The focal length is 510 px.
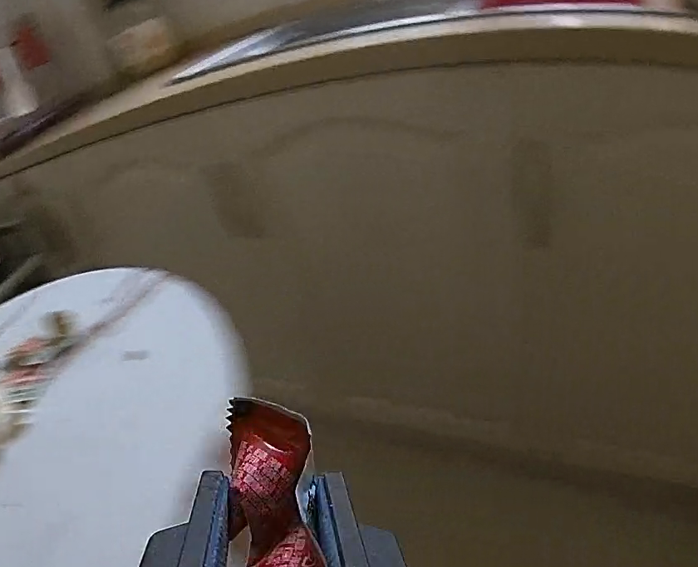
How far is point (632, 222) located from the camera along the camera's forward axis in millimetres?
510

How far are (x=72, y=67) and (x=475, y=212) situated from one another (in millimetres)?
1184

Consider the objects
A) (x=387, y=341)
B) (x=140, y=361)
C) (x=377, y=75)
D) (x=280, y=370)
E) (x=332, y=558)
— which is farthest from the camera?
(x=280, y=370)

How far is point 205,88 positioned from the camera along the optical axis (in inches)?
25.28

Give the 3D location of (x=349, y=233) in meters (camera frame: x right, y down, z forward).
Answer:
(0.001, -0.070, 0.715)

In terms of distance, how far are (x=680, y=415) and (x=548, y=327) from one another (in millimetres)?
259

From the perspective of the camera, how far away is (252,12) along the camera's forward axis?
3.708 feet

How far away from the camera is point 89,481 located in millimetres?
243

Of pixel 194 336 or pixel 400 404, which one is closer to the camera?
pixel 194 336

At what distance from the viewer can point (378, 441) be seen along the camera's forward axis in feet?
3.369

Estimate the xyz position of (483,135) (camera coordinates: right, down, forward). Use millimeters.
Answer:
(151, -165, 537)

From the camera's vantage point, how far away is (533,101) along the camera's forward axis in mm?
485

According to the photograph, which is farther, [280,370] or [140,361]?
[280,370]

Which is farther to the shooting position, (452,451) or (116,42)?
(116,42)

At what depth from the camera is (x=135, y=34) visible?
1.127m

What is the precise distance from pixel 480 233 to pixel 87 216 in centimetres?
79.1

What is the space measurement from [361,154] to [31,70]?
104.6cm

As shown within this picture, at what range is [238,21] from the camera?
3.799 ft

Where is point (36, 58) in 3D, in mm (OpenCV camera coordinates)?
(-787, -643, 1085)

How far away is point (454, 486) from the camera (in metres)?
0.903

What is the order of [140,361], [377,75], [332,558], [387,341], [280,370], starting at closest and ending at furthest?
[332,558]
[140,361]
[377,75]
[387,341]
[280,370]

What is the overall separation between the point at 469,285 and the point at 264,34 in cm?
69.3

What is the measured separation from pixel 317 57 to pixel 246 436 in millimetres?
521
